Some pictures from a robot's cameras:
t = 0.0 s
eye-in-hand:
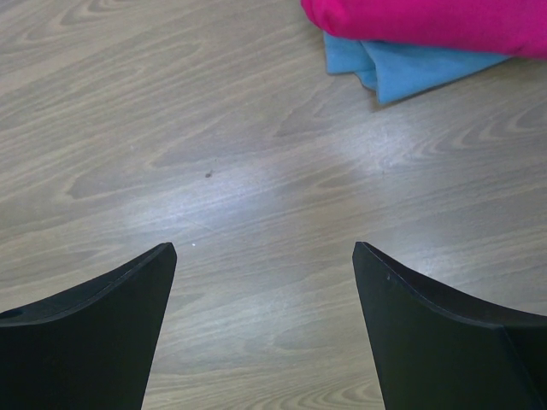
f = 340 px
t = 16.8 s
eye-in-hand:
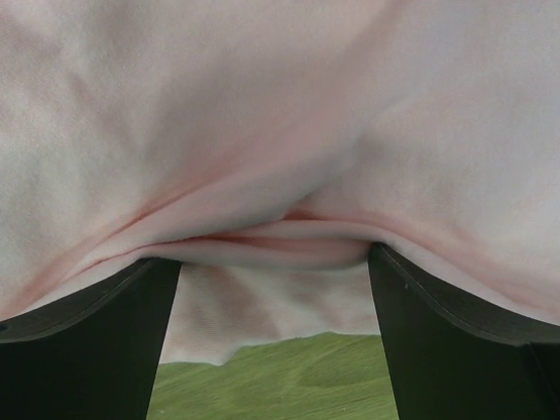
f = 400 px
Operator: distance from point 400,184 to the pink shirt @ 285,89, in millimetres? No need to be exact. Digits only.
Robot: 54
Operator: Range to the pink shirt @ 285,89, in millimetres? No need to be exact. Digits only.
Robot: 128
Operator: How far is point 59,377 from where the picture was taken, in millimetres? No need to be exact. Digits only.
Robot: 76
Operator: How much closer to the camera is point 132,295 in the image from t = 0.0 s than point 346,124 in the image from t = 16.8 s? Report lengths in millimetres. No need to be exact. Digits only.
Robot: 23
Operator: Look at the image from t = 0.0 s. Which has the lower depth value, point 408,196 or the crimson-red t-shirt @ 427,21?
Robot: crimson-red t-shirt @ 427,21
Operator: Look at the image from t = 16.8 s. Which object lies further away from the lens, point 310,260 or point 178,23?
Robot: point 310,260
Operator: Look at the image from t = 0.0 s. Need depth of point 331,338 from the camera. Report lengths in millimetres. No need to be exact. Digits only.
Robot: 332
